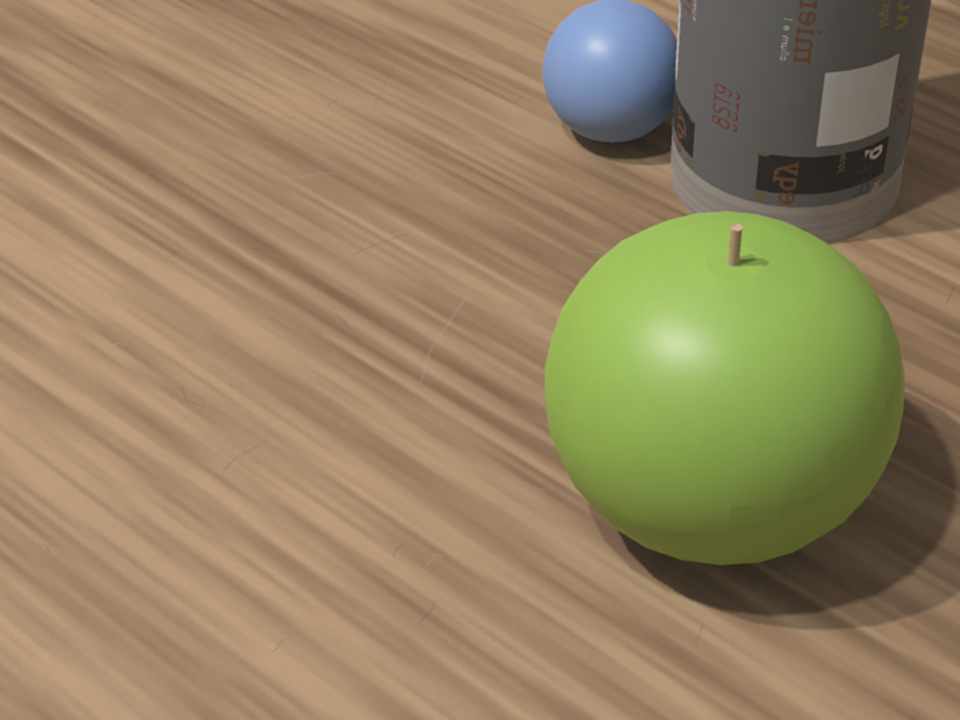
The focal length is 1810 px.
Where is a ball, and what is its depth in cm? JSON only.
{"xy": [611, 70], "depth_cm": 52.8}
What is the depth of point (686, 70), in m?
0.507
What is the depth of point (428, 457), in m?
0.465
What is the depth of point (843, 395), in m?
0.391
